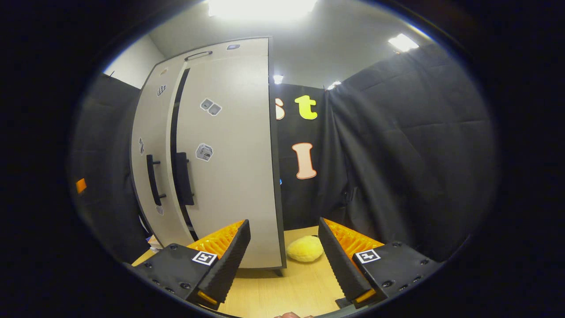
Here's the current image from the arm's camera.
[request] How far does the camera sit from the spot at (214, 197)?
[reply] about 0.295 meters
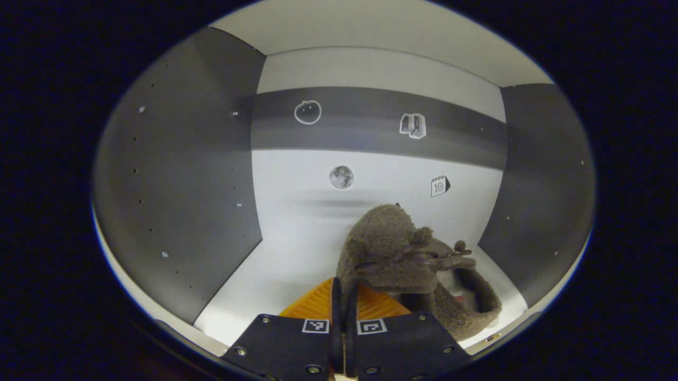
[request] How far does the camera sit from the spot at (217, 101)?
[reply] about 0.130 meters
